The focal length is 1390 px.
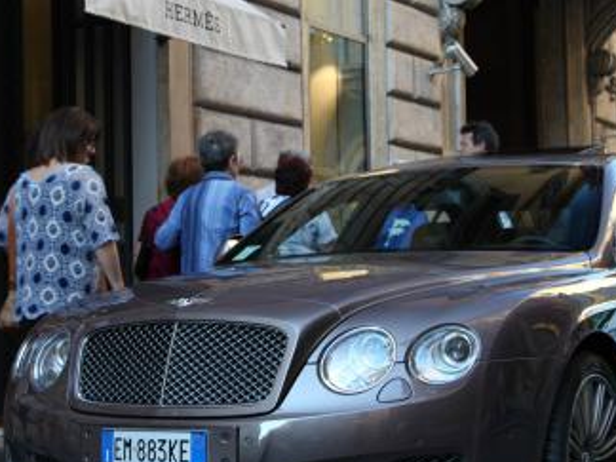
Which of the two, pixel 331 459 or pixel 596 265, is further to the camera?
pixel 596 265

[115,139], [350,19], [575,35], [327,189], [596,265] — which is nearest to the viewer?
[596,265]

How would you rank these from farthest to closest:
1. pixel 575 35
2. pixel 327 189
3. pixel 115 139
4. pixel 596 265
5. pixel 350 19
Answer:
pixel 575 35 > pixel 350 19 > pixel 115 139 > pixel 327 189 > pixel 596 265

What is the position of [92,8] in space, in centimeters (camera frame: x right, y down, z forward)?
(-115, -119, 737)

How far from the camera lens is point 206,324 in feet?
13.3

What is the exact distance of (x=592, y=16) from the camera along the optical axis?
18270mm

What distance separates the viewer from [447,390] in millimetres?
3826

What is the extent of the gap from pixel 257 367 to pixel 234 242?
203cm

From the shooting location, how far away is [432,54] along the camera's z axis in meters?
13.5

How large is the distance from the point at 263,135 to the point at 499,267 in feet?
20.9

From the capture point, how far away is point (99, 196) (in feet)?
19.7

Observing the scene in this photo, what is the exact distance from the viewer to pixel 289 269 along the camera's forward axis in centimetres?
475

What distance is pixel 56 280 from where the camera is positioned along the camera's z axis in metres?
5.96

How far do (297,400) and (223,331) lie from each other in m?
0.34

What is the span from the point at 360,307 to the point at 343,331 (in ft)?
0.39

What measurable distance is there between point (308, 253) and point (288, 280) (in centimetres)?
87

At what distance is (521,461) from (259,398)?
76 cm

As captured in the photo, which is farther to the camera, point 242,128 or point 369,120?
point 369,120

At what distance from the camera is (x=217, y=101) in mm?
10295

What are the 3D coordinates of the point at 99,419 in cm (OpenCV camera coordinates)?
(-61, 56, 409)

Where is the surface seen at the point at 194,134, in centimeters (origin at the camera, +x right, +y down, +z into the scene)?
(-81, -70, 999)

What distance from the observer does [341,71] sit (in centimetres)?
1242

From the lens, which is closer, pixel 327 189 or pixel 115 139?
pixel 327 189
